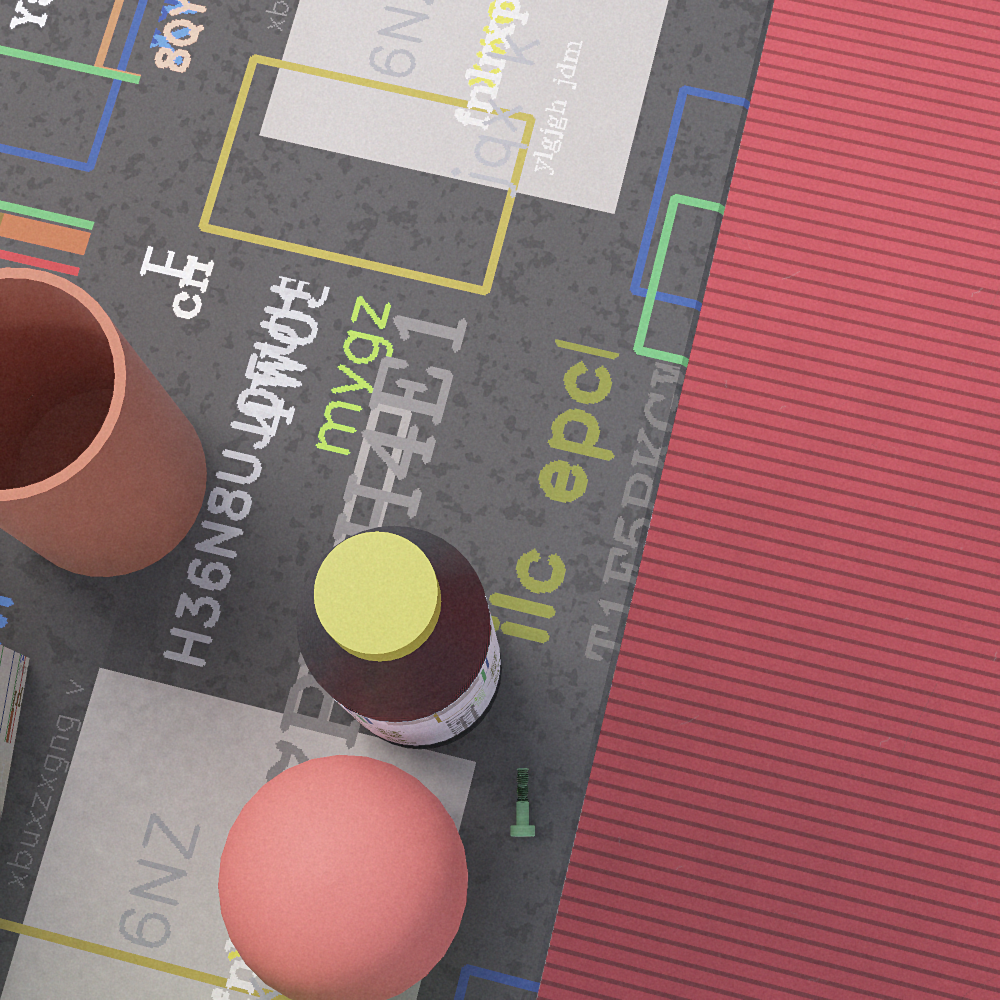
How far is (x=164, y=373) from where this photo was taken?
595 mm

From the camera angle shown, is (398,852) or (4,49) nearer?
(398,852)

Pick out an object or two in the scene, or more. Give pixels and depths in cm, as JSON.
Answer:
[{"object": "ball", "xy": [342, 880], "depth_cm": 48.6}]

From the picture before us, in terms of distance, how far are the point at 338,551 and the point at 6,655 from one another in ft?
0.541

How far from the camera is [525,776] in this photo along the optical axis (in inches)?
21.91

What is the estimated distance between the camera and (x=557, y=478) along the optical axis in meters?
0.582

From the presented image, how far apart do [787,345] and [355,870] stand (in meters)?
1.123

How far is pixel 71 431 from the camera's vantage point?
1.928ft

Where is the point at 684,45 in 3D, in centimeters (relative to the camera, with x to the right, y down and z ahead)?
(6.3, -15.5, 61.5)

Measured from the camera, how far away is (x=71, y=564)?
0.562 metres

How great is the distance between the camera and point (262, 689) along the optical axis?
571 mm

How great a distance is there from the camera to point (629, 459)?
583 mm

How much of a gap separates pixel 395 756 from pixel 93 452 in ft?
0.489

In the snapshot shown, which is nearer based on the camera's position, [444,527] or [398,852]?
[398,852]

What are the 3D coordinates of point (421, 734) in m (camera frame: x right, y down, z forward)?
(-0.023, 0.068, 0.519)

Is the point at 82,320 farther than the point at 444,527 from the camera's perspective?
No

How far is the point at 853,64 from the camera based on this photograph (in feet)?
5.260

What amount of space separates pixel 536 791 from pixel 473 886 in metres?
0.035
